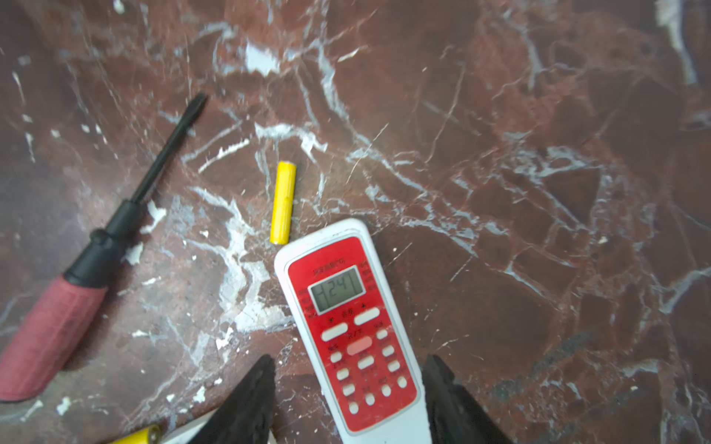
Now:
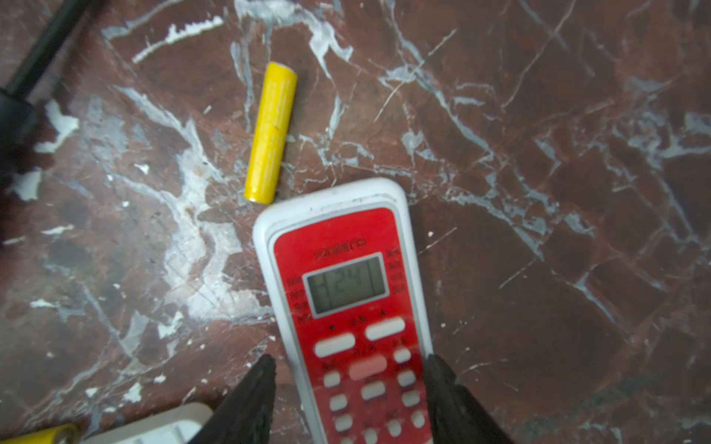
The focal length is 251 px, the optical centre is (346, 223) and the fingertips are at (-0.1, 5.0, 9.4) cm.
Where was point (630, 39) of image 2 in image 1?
[497, 111]
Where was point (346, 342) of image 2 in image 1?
[342, 329]
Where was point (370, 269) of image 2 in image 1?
[351, 277]
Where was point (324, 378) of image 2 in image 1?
[331, 357]
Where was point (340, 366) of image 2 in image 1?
[340, 346]
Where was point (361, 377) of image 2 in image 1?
[355, 353]
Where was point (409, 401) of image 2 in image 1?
[393, 367]
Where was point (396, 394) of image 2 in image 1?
[383, 364]
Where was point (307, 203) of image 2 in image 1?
[305, 241]
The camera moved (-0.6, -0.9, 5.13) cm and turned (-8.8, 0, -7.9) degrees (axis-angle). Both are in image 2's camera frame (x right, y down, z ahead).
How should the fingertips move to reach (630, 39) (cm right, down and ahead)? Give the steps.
Match in image 1: (497, 111)
Lens distortion: small
Without the rotation = (497, 111) rotated by (8.8, 0, 7.9) degrees = (527, 86)
Disparity in x = 527 - 630 = -103 px
Pixels from centre = 527 - 346 = 181 px
Depth = (focal length * move right - pixels from centre * move ahead) / disparity = (251 * (-0.6) - 181 * 5.13) / (-103) = (-150.6 - 928.53) / (-103) = -1079.13 / (-103) = 10.5 cm
Right of the camera ≈ 11.9 cm
Down from the camera ≈ -7.2 cm
From the fingertips = (right, down, depth) - fingertips = (11.9, -7.2, 10.5) - (-0.1, 5.0, 9.4) = (12.0, -12.2, 1.1) cm
Between the fingers? no
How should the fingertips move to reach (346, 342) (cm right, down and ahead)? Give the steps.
Match in image 1: (342, 329)
Lens distortion: small
Without the rotation = (342, 329) rotated by (8.8, 0, 7.9) degrees = (331, 285)
Disparity in y = 285 - 342 = -57 px
Pixels from centre = 285 - 223 = 62 px
Depth = (focal length * move down - pixels from centre * move ahead) / disparity = (251 * (-0.9) - 62 * 5.13) / (-57) = (-225.9 - 318.06) / (-57) = -543.96 / (-57) = 9.5 cm
Right of the camera ≈ 0.0 cm
Down from the camera ≈ 4.2 cm
From the fingertips = (right, down, depth) - fingertips = (0.0, 4.2, 9.5) - (-0.1, 5.0, 9.4) = (0.1, -0.8, 0.1) cm
Between the fingers? yes
